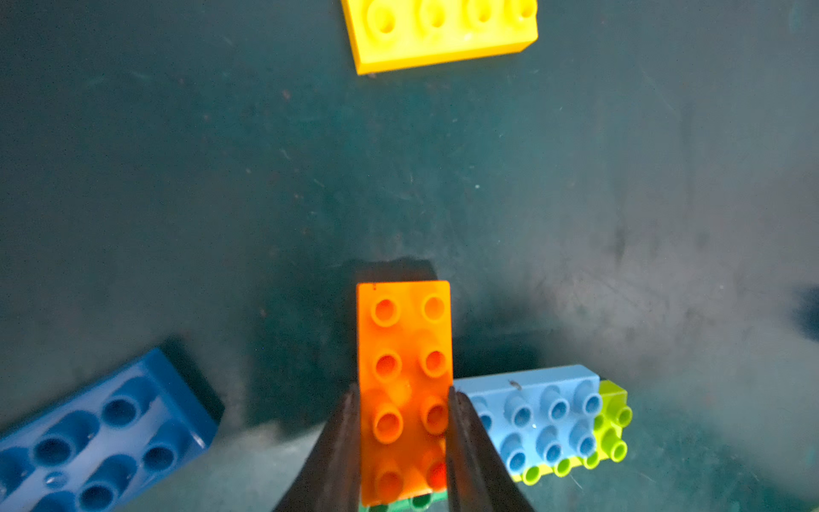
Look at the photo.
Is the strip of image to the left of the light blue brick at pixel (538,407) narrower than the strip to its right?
No
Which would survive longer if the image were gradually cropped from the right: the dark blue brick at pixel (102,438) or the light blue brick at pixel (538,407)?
The dark blue brick
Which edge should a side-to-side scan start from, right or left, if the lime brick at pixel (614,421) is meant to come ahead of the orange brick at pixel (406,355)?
Right
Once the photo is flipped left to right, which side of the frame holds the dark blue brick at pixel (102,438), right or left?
Right
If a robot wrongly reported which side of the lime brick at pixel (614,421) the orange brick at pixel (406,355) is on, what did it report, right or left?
Right
